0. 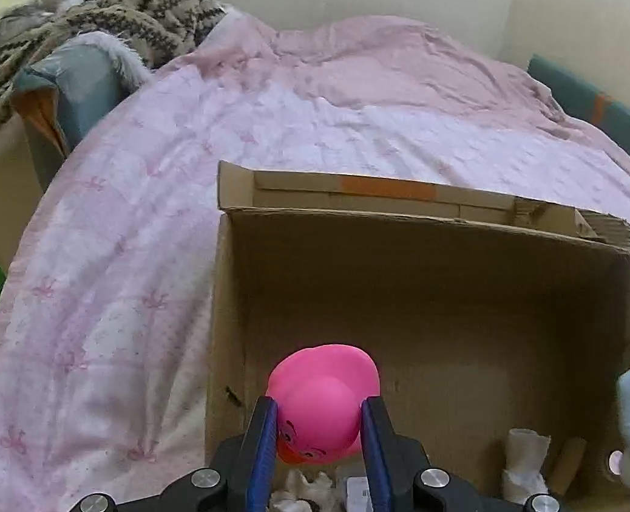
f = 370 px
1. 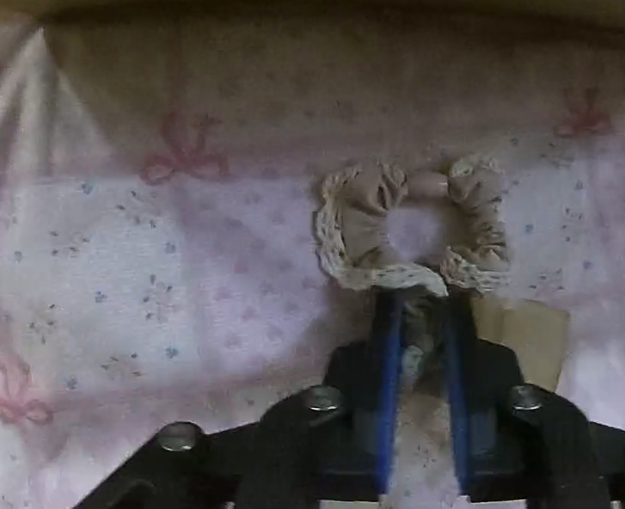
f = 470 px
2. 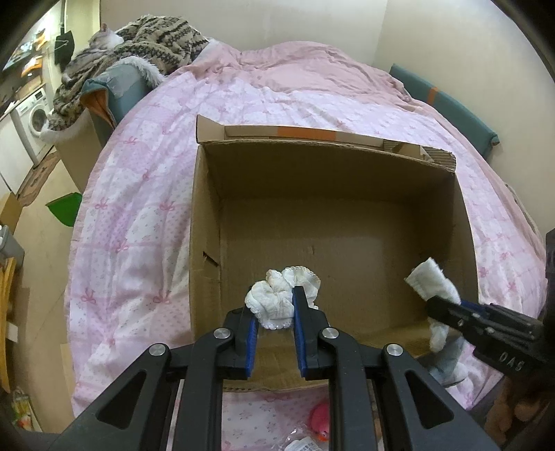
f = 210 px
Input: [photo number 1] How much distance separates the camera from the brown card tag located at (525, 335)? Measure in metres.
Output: 0.125
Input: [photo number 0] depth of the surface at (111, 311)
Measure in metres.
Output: 0.286
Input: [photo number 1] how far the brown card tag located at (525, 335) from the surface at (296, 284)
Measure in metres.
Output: 0.067
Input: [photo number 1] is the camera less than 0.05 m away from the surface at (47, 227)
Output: Nope.
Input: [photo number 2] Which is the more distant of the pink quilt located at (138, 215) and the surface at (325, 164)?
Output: pink quilt located at (138, 215)
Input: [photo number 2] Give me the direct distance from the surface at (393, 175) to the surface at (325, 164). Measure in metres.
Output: 0.085
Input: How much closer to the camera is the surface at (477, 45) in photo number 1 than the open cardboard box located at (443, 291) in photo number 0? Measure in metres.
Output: 0.131
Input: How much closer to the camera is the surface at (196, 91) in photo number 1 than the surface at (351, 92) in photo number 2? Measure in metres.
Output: 0.711
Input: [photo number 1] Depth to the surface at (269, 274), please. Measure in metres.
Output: 0.129
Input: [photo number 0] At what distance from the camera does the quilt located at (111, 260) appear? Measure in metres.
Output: 0.322
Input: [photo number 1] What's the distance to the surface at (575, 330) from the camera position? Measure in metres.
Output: 0.136
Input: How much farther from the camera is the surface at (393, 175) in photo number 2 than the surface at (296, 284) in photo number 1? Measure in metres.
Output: 0.074
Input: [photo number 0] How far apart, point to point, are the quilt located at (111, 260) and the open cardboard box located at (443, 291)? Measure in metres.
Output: 0.298
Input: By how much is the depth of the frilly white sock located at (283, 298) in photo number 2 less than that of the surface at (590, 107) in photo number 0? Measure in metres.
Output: 0.905
